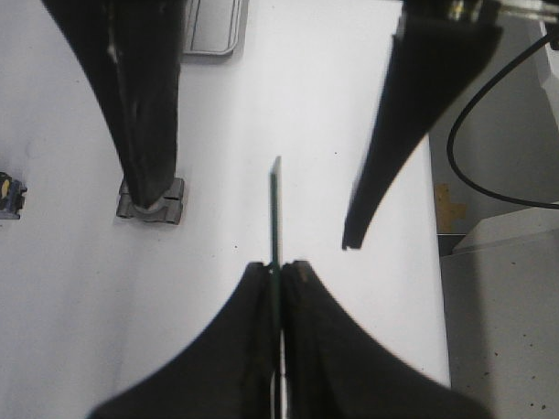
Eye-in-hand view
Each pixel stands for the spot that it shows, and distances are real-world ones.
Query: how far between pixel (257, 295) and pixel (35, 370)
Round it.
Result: 32 centimeters
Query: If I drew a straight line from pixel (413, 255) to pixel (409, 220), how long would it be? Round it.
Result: 3 centimeters
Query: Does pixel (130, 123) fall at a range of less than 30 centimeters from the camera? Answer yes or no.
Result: yes
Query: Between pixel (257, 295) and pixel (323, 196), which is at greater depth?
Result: pixel (323, 196)
